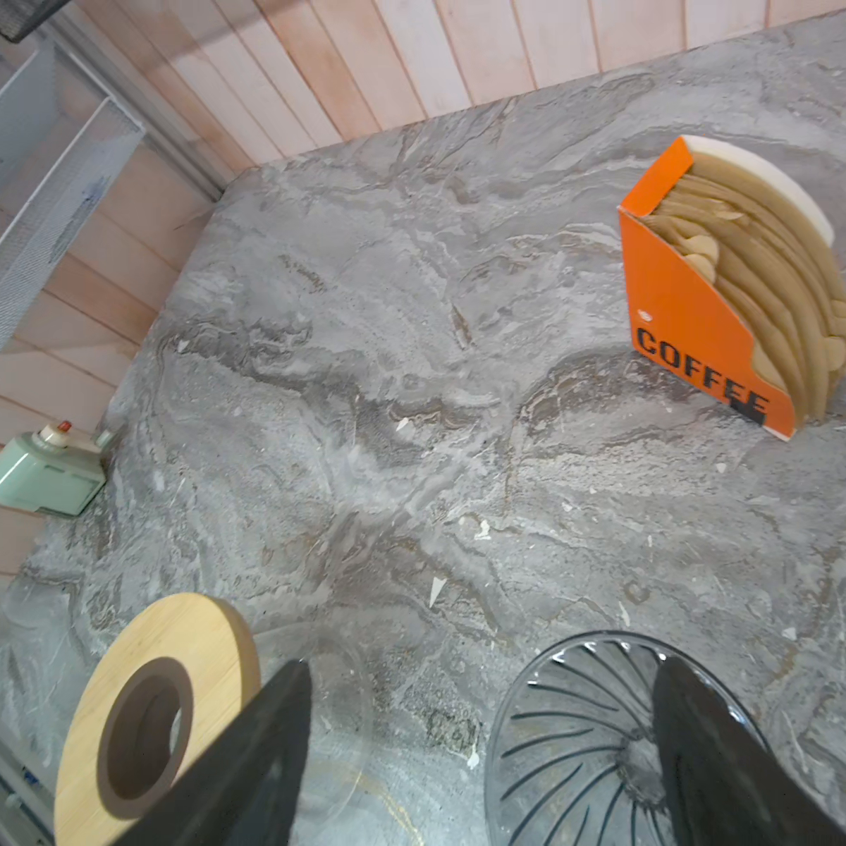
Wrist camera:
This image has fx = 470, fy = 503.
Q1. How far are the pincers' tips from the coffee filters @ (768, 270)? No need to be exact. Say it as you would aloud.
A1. Twenty-three centimetres

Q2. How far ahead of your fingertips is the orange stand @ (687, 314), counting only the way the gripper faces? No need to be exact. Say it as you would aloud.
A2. Nineteen centimetres

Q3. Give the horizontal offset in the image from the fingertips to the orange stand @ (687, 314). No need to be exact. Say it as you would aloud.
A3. Eleven centimetres to the right

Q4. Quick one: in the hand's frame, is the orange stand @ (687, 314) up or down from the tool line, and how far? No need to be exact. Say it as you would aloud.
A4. Two centimetres up

